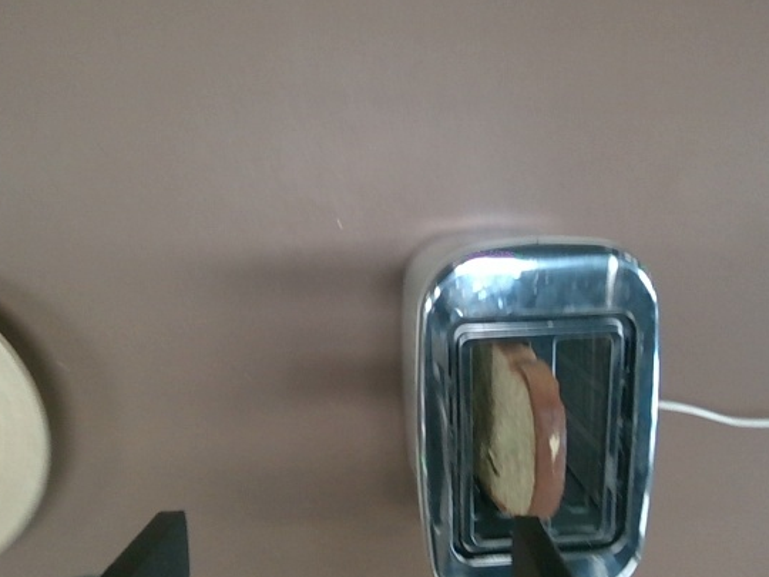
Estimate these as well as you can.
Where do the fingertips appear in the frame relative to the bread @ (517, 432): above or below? Below.
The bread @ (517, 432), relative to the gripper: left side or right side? right
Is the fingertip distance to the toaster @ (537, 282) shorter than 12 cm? No.
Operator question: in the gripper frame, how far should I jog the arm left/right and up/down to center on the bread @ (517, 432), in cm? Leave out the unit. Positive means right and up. [8.6, -2.1]
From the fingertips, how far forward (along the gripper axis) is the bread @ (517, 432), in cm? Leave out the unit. 15.8
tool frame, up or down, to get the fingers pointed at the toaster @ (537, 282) up
